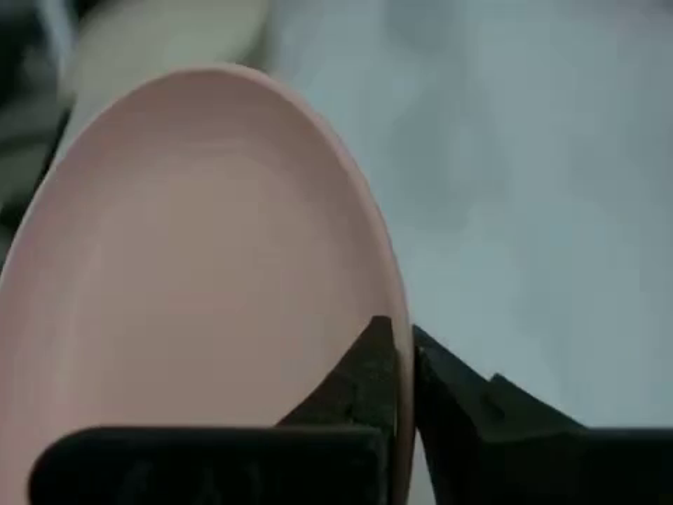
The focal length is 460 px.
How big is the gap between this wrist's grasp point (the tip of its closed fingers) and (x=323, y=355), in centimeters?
2.5

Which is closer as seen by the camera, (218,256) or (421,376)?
(421,376)

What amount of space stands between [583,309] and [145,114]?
0.207 meters

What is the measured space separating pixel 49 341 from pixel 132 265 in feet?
0.182

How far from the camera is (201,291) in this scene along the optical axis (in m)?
0.157

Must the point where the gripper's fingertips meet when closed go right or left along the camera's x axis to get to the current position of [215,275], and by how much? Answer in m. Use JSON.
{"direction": "left", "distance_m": 0.055}

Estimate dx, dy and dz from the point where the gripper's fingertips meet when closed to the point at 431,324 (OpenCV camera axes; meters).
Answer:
(0.034, 0.017, 0.120)

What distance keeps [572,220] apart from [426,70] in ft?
0.505

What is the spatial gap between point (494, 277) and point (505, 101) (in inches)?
4.90

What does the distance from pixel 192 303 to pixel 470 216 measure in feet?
0.527

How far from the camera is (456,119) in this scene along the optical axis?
290 mm

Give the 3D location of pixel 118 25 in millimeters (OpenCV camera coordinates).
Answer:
(-211, -219, 444)

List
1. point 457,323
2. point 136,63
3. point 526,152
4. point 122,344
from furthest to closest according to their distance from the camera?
point 136,63
point 526,152
point 457,323
point 122,344

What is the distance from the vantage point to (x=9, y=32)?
546 mm

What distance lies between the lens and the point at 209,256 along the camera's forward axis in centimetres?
15.7

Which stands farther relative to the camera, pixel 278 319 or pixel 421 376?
pixel 278 319

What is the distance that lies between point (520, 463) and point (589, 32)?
335 mm

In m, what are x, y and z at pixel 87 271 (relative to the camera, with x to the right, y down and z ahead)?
(-0.105, 0.008, 0.193)

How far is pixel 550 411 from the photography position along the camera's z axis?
6.1 centimetres

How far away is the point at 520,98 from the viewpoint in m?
0.283

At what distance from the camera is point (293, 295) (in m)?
0.134

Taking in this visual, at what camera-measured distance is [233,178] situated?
0.155 meters

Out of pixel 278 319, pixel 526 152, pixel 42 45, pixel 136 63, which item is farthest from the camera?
pixel 42 45

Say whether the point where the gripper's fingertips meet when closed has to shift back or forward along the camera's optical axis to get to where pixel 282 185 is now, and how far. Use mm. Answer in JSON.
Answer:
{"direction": "forward", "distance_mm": 34}

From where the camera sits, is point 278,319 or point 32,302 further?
point 32,302

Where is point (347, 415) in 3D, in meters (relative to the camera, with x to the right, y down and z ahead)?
(0.001, 0.022, 0.061)

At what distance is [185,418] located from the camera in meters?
0.150
